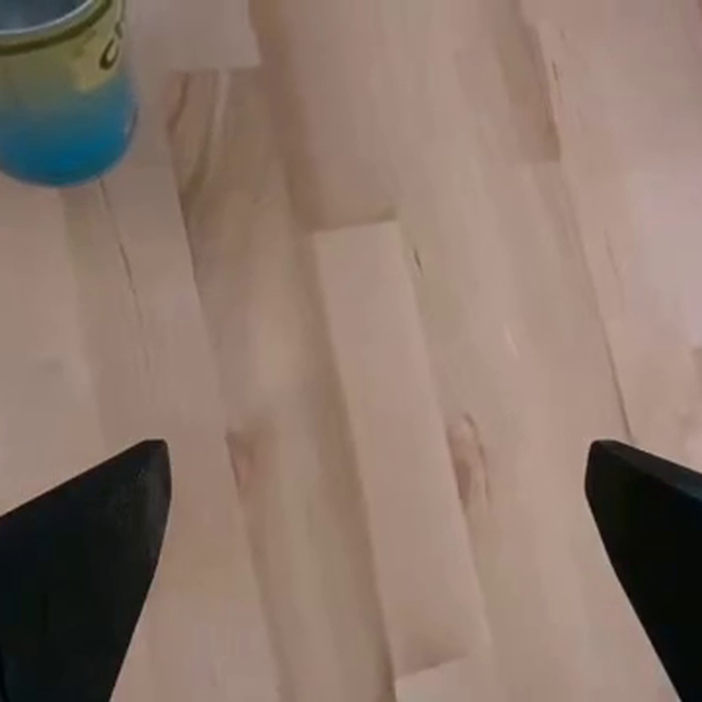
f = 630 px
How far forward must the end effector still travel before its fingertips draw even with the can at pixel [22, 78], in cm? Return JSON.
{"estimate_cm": 10.0}
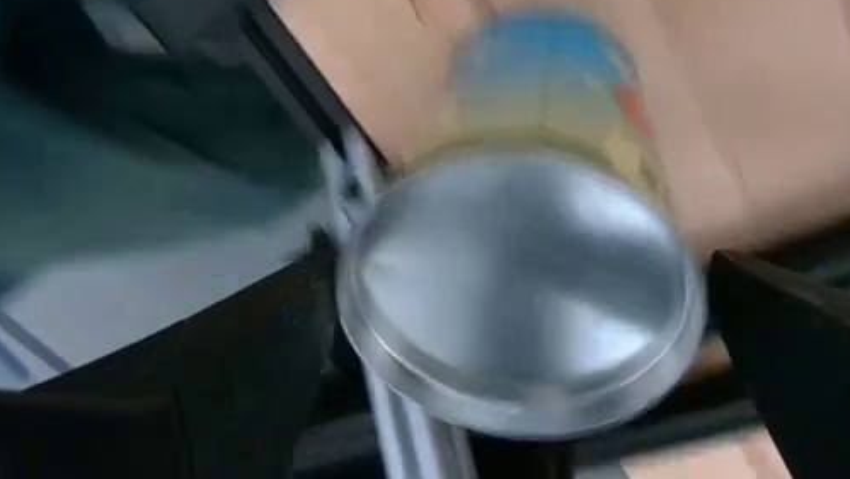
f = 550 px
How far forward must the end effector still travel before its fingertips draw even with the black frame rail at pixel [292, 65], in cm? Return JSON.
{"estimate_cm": 8.7}
